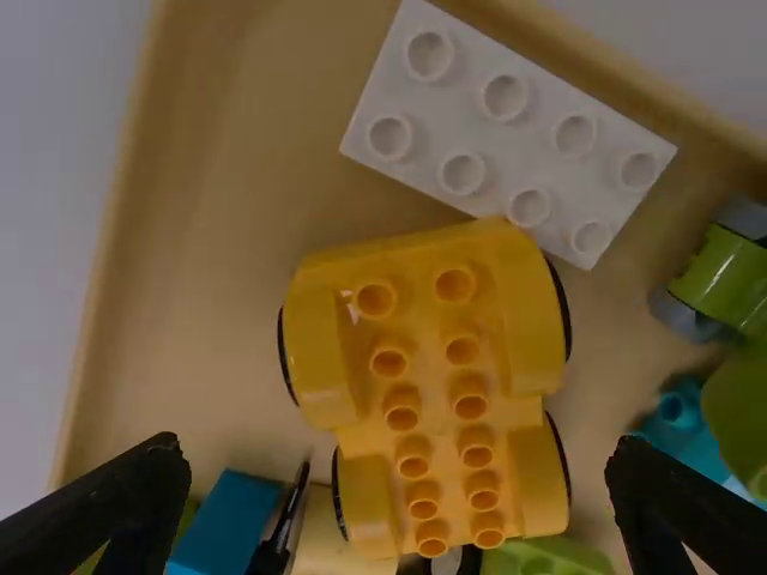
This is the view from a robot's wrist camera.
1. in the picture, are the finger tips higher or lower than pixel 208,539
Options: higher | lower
higher
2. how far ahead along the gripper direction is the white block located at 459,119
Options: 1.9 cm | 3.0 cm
3.0 cm
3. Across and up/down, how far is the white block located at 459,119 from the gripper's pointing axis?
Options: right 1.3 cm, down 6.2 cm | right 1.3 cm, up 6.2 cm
right 1.3 cm, up 6.2 cm
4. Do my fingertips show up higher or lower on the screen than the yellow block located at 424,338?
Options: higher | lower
lower
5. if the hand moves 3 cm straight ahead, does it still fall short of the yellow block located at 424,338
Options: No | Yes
No
